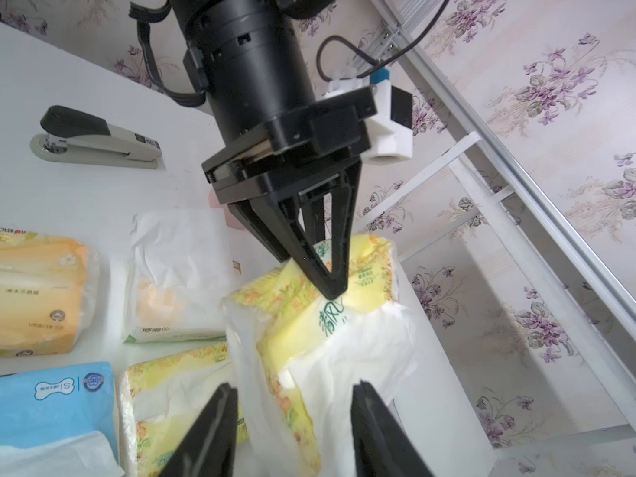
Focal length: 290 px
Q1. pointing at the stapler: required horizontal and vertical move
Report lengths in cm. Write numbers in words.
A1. left by twenty-five centimetres, up by two centimetres

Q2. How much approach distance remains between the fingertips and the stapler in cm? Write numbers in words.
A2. thirty-two centimetres

